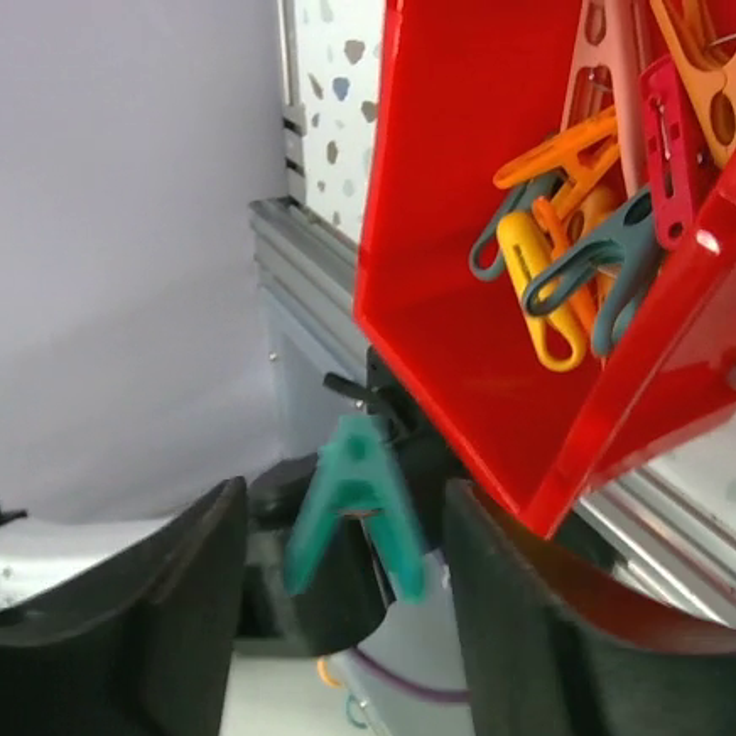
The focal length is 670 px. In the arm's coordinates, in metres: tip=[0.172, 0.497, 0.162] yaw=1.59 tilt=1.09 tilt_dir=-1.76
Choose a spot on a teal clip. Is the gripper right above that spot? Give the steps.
Teal clip: at (625, 240)
Spot straight below the gripper: (699, 358)
Gap right in the picture ≈ -0.031 m
Gap up in the picture ≈ 0.026 m
Picture right, in the arm's axes = (cos(yaw), sin(yaw)) = (cos(1.59), sin(1.59)) = (-0.019, 1.000)
Picture up, in the arm's axes = (-sin(yaw), cos(yaw)) = (-1.000, -0.019)
Move = gap right × picture right + gap up × picture up = -0.031 × (-0.019, 1.000) + 0.026 × (-1.000, -0.019) = (-0.025, -0.031) m
New position = tip + move = (0.172, 0.497) + (-0.025, -0.031) = (0.147, 0.466) m
Distance to move = √((-0.025)² + (-0.031)²) = 0.040 m
Lined up (within 0.02 m)? 0.040 ≥ 0.02, so no
